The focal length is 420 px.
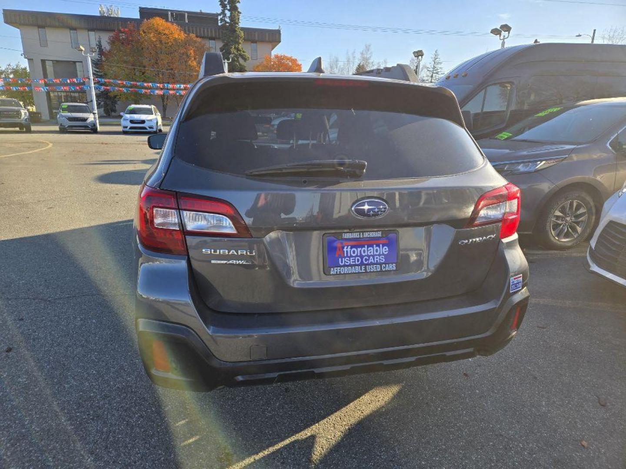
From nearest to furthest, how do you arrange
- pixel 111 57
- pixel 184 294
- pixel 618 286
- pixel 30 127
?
pixel 184 294 → pixel 618 286 → pixel 30 127 → pixel 111 57

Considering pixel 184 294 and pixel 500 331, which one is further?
pixel 500 331

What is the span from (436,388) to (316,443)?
0.89 meters

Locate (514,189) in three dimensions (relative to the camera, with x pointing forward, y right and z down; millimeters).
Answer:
(2268, 1086, -240)

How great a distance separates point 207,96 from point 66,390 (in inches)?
76.0

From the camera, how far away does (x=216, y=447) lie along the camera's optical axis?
2.16m

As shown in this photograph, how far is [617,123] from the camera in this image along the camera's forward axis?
17.0 ft

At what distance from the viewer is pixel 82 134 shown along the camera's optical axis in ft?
79.9

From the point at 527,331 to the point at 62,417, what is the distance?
127 inches

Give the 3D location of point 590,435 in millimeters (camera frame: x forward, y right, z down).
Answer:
(2229, 1470, 1065)

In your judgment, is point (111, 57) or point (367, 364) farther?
point (111, 57)

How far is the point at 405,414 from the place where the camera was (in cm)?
241

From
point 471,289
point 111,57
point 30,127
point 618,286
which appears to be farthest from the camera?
point 111,57

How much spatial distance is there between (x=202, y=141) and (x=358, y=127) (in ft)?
2.51

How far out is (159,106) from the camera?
5659 centimetres

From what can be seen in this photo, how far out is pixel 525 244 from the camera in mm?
5445

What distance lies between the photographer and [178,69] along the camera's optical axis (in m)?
48.8

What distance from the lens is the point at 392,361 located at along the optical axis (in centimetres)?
201

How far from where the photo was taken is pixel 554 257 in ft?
16.5

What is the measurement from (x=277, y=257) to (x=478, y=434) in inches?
58.1

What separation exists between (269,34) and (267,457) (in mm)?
64570

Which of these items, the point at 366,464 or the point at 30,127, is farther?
the point at 30,127

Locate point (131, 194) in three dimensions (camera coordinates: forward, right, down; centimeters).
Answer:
(786, -338, -74)
